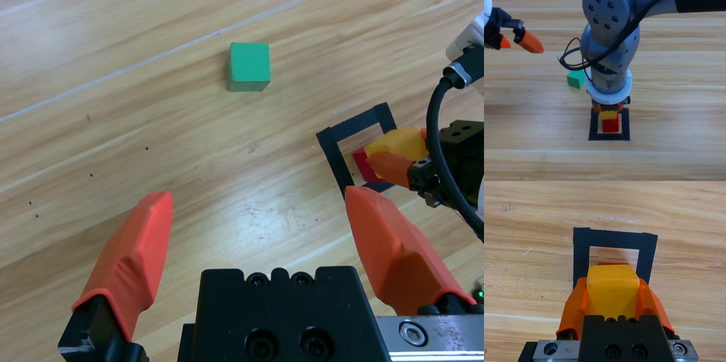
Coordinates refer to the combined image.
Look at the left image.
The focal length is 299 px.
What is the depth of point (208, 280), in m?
0.08
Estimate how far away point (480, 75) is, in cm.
16.9
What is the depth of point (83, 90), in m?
0.32
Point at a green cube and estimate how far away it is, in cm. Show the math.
Position in the image: (250, 66)
Edges: (249, 42), (249, 91)
Size in pixels = 91 - 42 = 49 px
Physical size ~ 5.2 cm
Distance from the camera = focal length * physical size / size in pixels = 299 * 5.2 / 49 = 31.7 cm
